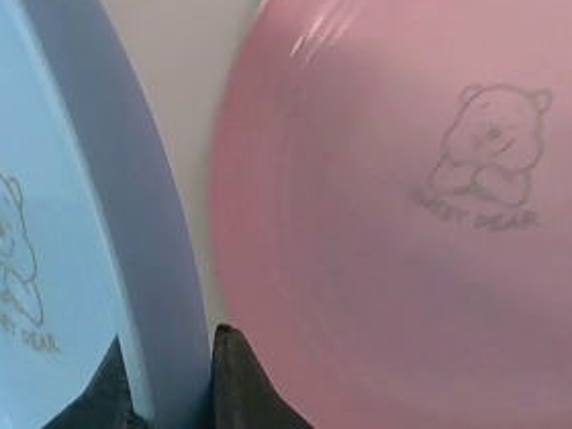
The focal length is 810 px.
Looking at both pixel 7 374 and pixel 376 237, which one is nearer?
pixel 7 374

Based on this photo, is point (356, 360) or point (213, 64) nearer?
point (356, 360)

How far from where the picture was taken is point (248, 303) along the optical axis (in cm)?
27.5

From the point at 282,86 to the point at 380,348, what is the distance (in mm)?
102

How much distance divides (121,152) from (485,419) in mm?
156

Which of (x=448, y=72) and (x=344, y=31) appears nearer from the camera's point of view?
(x=448, y=72)

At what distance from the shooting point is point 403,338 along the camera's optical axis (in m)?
0.245

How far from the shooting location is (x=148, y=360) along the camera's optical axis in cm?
9.8

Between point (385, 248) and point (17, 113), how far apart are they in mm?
132

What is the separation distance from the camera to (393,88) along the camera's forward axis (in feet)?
0.873

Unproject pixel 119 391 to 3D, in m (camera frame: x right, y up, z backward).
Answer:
(-0.022, -0.024, -0.105)

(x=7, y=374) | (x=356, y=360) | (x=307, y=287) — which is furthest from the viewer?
(x=307, y=287)

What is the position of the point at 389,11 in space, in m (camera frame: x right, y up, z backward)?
(0.033, 0.066, -0.271)

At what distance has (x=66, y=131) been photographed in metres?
0.093

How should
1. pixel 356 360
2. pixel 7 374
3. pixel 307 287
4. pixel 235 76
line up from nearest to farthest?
pixel 7 374 → pixel 356 360 → pixel 307 287 → pixel 235 76

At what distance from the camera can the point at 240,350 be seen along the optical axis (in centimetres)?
12.8

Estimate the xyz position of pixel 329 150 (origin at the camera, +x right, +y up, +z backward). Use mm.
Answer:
(14, 22, -278)

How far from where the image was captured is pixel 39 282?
173 millimetres

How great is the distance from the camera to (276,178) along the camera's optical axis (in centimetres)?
28.9

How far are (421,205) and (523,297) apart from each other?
4.4cm

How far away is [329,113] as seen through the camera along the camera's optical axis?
280 mm

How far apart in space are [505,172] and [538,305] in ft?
0.129
